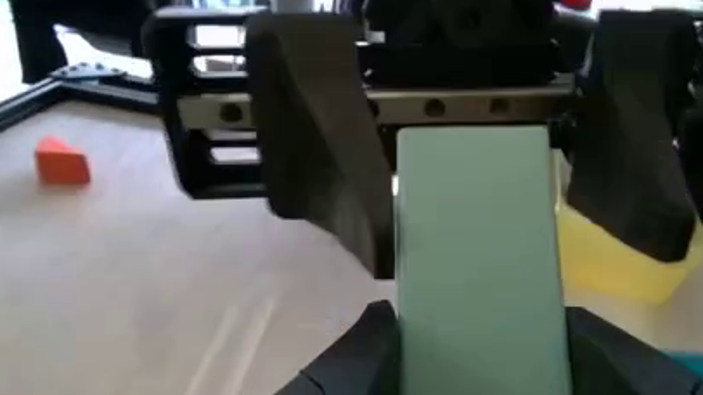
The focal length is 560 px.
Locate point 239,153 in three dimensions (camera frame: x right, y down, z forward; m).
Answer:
(-0.033, -0.013, 0.176)

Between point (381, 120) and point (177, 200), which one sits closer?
point (381, 120)

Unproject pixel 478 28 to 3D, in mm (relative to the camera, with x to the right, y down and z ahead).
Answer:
(40, -53, 176)

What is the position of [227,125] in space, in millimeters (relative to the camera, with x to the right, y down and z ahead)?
(-35, -20, 166)

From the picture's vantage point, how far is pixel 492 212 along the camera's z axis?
10.1 centimetres

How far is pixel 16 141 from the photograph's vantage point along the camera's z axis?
0.595 meters

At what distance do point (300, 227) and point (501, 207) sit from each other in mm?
422

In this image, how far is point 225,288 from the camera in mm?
430

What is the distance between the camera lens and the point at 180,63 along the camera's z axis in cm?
15.9

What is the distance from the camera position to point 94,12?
2260mm

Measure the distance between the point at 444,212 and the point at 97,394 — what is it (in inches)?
12.06

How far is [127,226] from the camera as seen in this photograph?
48.7 centimetres

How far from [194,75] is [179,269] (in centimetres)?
31.1

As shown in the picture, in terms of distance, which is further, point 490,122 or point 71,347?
point 71,347

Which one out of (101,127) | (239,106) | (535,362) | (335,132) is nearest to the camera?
(535,362)

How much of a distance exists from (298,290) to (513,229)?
1.157ft

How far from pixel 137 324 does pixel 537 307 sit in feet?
1.148

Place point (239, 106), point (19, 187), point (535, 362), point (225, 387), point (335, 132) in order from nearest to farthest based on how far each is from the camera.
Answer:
point (535, 362) < point (335, 132) < point (239, 106) < point (225, 387) < point (19, 187)

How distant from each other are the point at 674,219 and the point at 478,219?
51 millimetres

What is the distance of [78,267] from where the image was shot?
0.435 m

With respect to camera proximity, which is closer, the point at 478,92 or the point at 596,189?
the point at 596,189

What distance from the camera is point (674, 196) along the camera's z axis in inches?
4.77

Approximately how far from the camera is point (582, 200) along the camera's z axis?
0.511 feet
